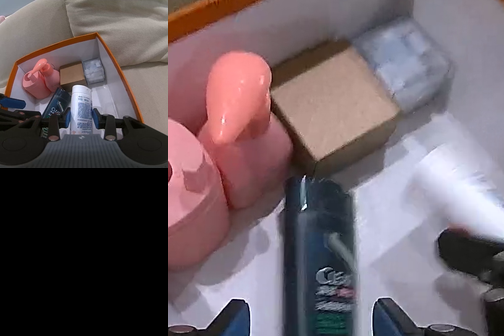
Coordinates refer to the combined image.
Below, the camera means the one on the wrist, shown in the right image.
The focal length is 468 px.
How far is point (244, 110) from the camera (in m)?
0.18
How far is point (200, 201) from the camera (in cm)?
19.5
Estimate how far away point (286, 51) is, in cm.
23.9
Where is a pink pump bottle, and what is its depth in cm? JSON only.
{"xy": [242, 122], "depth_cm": 18.3}
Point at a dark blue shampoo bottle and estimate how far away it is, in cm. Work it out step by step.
Pixel: (319, 245)
Endpoints: (283, 307), (355, 308)
Size in pixels = √((355 - 283)² + (308 - 307)²) = 72 px
True size ≈ 3.3 cm
Depth = focal length × true size / size in pixels = 468 × 3.3 / 72 = 21.4 cm
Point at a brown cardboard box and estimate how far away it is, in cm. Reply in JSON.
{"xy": [337, 109], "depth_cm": 23.4}
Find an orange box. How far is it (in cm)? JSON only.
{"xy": [213, 3], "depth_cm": 18.5}
